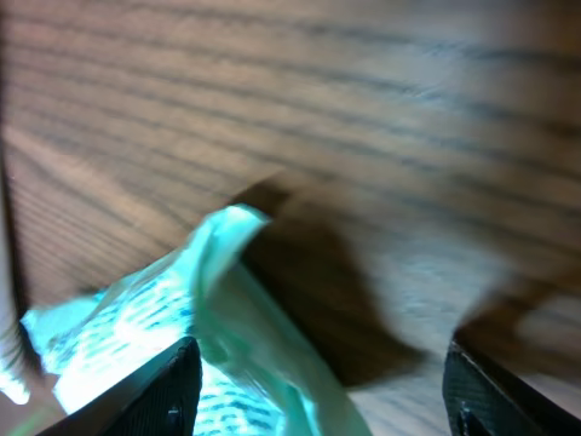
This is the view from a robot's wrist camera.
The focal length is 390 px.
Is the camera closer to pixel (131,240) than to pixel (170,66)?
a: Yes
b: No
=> b: No
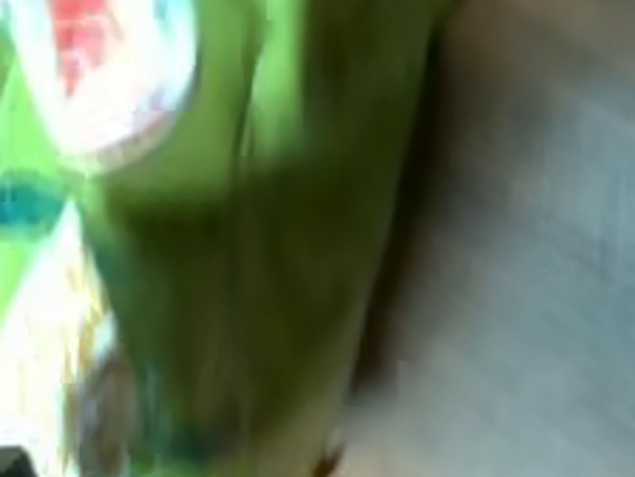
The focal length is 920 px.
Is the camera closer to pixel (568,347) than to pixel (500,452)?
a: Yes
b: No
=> a: Yes
